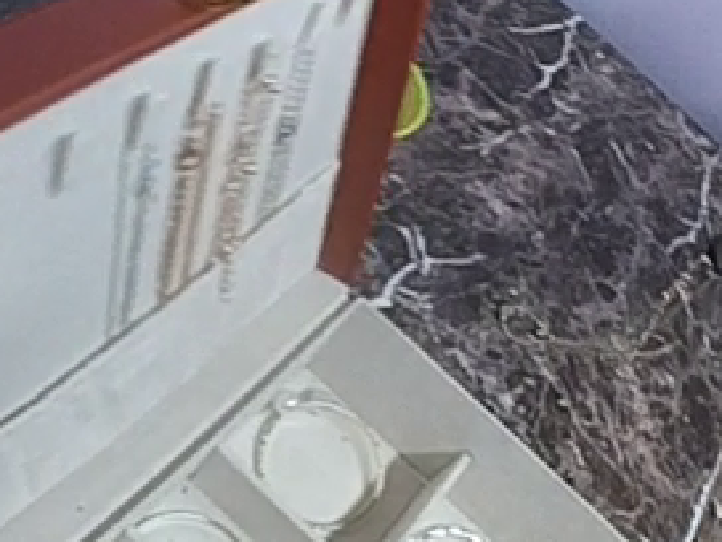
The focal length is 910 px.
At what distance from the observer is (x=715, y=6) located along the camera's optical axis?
79.5 cm

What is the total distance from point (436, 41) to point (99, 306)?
0.465m

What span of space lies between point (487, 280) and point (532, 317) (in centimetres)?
3.4

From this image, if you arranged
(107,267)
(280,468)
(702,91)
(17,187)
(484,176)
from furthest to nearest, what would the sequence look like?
(702,91), (484,176), (280,468), (107,267), (17,187)

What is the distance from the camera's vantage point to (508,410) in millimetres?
473

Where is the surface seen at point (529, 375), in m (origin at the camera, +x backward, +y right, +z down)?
(-0.495, 0.093, 0.057)

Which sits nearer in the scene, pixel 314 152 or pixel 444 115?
pixel 314 152

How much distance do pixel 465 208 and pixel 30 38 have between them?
16.06 inches

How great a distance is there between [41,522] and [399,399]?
6.96 inches

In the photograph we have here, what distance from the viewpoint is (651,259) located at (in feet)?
2.017

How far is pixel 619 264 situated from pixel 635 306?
3.3 cm

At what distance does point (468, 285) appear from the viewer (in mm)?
513

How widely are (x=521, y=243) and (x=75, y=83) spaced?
1.400 ft

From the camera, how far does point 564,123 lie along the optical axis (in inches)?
26.35

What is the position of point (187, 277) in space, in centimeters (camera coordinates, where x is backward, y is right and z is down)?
(-28.7, -5.5, 0.2)

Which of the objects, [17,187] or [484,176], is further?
[484,176]

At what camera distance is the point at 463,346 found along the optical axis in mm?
485

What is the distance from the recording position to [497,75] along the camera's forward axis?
0.666 meters

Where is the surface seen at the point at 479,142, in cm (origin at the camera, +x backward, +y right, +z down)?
(-60.3, 8.0, -8.4)

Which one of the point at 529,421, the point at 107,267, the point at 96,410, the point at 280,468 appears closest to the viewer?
the point at 107,267

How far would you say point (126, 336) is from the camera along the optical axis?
0.268m

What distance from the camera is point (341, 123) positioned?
0.340 m

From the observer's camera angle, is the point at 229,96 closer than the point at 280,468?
Yes
